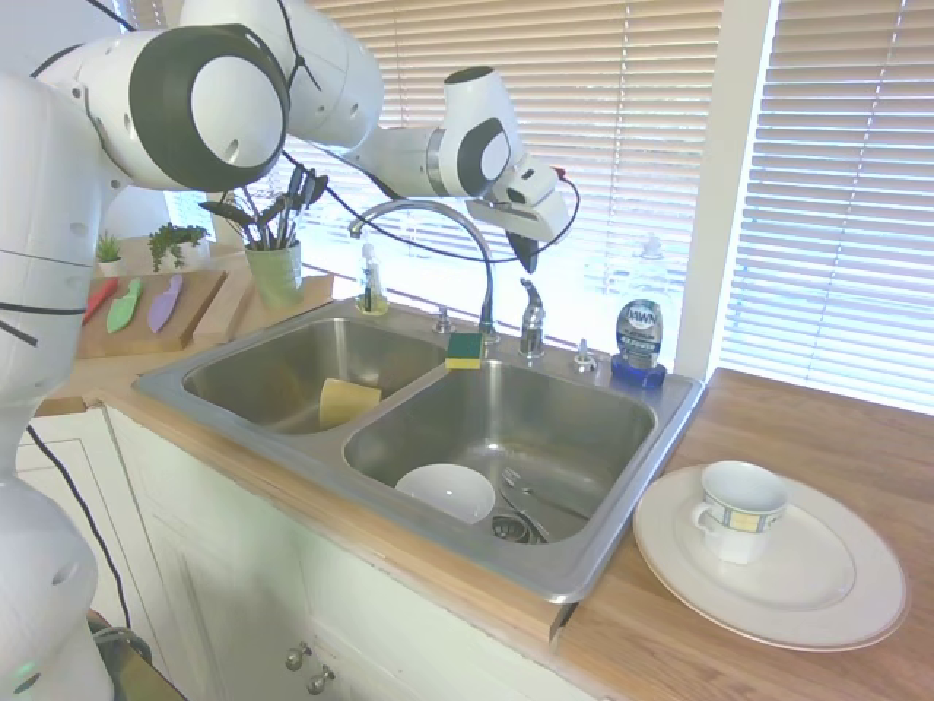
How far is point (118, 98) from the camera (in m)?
0.358
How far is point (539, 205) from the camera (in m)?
0.799
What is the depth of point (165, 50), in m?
0.344
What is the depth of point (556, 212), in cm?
80.9
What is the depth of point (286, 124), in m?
0.410
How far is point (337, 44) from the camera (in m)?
0.486
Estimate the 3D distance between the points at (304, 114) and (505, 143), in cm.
31.3
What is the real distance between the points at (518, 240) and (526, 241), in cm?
1.8
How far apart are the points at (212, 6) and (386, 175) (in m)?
0.337
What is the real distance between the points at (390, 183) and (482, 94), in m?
0.163
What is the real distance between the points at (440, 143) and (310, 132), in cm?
22.0
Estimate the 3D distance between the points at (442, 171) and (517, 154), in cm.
14.1
